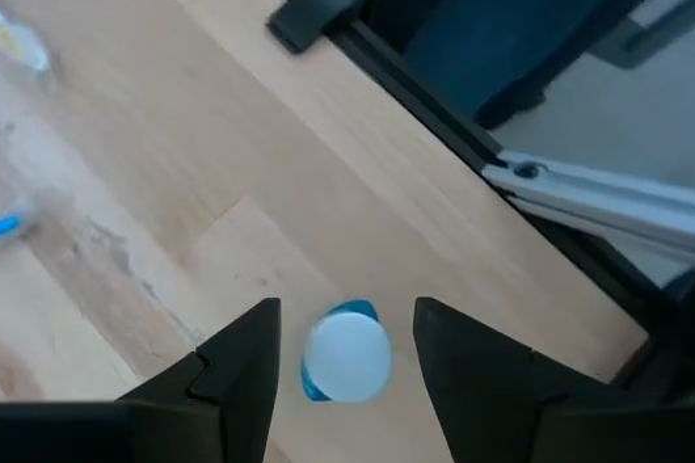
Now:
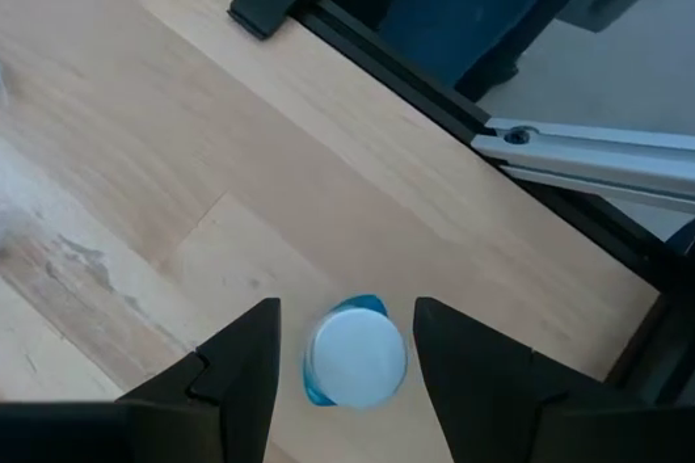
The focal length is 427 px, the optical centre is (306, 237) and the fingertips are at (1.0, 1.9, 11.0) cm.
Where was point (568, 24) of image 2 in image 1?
[599, 59]
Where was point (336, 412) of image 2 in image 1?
[330, 407]
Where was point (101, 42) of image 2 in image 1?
[144, 41]
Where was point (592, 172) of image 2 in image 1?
[596, 214]
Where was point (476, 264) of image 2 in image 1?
[472, 284]
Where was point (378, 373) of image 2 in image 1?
[367, 372]
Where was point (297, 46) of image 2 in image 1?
[327, 63]
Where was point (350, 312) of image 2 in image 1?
[345, 316]
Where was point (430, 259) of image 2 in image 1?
[429, 274]
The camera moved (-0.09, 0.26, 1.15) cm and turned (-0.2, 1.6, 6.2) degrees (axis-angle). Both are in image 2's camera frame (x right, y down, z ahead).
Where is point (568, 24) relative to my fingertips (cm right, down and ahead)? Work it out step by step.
In image 1: (599, 59)
Lens distortion: small
Corrected for the turn = (599, 59) rotated by (0.2, -1.6, -6.2) degrees = (562, 31)
Parallax in y = 31 − 24 = 7 px, too small to triangulate
Estimated depth ≈ 21.8 cm
Right of the camera ≈ 13.6 cm
Down from the camera ≈ -11.1 cm
From the fingertips = (right, down, depth) − fingertips = (13.6, -11.1, 21.8) − (1.0, 1.9, 11.0) = (12.6, -13.0, 10.8) cm
Between the fingers? no
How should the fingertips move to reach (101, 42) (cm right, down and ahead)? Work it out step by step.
In image 1: (144, 41)
Lens distortion: small, but the parallax is too slight for a reliable depth
Estimated depth ≈ 21.0 cm
Right of the camera ≈ -10.2 cm
Down from the camera ≈ -9.7 cm
From the fingertips = (right, down, depth) − fingertips = (-10.2, -9.7, 21.0) − (1.0, 1.9, 11.0) = (-11.2, -11.6, 10.0) cm
Between the fingers? no
